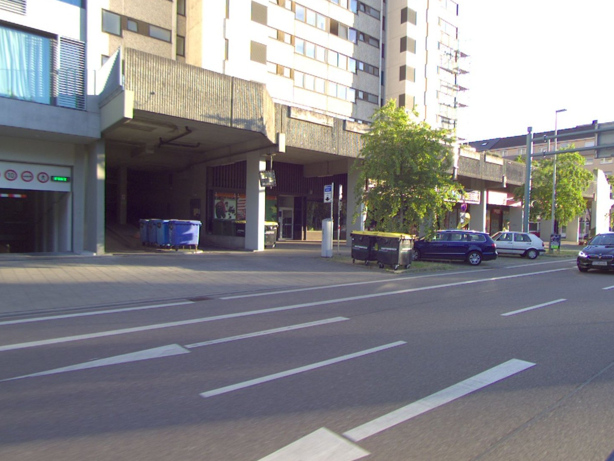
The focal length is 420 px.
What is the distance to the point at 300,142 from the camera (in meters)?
19.8

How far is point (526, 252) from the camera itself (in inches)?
917

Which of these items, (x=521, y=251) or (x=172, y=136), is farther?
(x=521, y=251)

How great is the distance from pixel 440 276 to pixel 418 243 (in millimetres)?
5296

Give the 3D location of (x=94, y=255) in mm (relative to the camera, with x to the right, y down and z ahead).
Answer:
(-7810, 884, 15307)

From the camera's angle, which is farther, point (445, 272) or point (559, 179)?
point (559, 179)

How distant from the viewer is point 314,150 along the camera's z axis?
2352cm

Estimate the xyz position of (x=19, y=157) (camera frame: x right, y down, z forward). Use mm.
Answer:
(-10758, -2616, 15559)

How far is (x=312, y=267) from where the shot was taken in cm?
1504

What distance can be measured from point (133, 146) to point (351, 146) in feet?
39.2

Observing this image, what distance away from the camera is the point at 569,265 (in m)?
18.5

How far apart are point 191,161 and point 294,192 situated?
6.94 metres

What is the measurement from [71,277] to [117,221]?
675 inches

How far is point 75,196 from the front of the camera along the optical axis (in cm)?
1659

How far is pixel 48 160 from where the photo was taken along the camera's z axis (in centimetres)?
1614

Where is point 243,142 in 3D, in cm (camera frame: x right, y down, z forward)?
(-323, -431, 2125)

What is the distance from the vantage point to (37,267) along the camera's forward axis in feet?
40.0

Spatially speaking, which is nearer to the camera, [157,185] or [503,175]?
[157,185]

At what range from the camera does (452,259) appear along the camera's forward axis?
20.2 m

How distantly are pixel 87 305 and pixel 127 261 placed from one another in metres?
6.31

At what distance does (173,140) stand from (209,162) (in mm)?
3257

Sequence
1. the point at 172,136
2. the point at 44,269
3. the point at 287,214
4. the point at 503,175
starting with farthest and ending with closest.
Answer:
1. the point at 503,175
2. the point at 287,214
3. the point at 172,136
4. the point at 44,269

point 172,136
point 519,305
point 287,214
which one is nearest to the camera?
point 519,305
